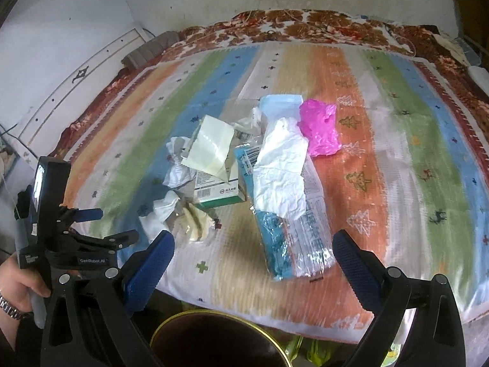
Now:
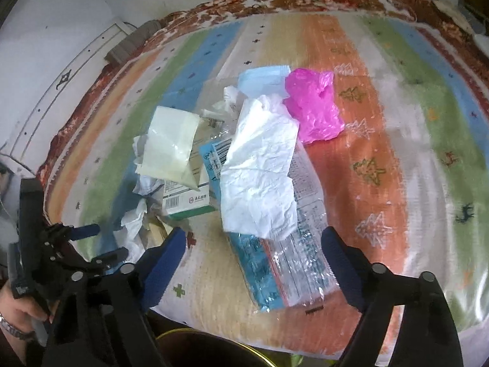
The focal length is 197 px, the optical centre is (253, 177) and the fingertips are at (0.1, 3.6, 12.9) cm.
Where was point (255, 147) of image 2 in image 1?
[278, 154]
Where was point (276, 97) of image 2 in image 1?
[292, 119]
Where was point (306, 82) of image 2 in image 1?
[315, 111]
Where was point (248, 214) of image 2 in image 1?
[272, 199]
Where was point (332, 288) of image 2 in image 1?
[330, 263]
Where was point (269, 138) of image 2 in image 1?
[288, 149]
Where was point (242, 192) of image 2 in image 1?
[269, 183]
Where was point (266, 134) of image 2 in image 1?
[286, 146]
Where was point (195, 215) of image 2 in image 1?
[220, 205]
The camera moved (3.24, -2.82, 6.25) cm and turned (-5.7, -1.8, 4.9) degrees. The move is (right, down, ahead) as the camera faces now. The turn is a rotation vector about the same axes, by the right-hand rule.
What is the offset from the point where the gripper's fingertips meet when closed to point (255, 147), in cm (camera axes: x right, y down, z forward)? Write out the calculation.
Match in image 1: (278, 154)
Lens distortion: small
With the camera's turn undone = (278, 154) rotated by (5.7, 1.8, -4.9) degrees = (282, 131)
Disparity in x = 282 - 255 = 27 px
Pixels from centre = 282 - 253 = 29 px
Depth = (focal length · move right - pixels from centre · move ahead) / disparity = (197 · 3.24 - 29 · 6.25) / 27 = (638.28 - 181.25) / 27 = 457.03 / 27 = 16.9 cm
Right of the camera = (x - centre x) · depth / focal length = (255 - 253) · 16.9 / 197 = 0.2 cm
Down from the camera = (y - centre y) · depth / focal length = (147 - 177) · 16.9 / 197 = -2.6 cm
From the fingertips = (right, down, depth) - fingertips = (0.2, -2.6, 16.9) - (0.1, 3.6, 12.9) = (0.1, -6.2, 4.0) cm
Between the fingers? no
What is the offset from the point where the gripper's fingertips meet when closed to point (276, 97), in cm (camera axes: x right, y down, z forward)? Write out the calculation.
Match in image 1: (292, 119)
Lens distortion: small
With the camera's turn undone = (292, 119) rotated by (5.7, 1.8, -4.9) degrees = (294, 93)
Disparity in x = 294 - 276 = 18 px
Pixels from centre = 294 - 253 = 41 px
Depth = (focal length · move right - pixels from centre · move ahead) / disparity = (197 · 3.24 - 41 · 6.25) / 18 = (638.28 - 256.25) / 18 = 382.03 / 18 = 21.2 cm
Right of the camera ≈ 2.7 cm
Down from the camera ≈ -9.3 cm
From the fingertips = (right, down, depth) - fingertips = (2.7, -9.3, 21.2) - (0.1, 3.6, 12.9) = (2.6, -12.9, 8.3) cm
Between the fingers? no
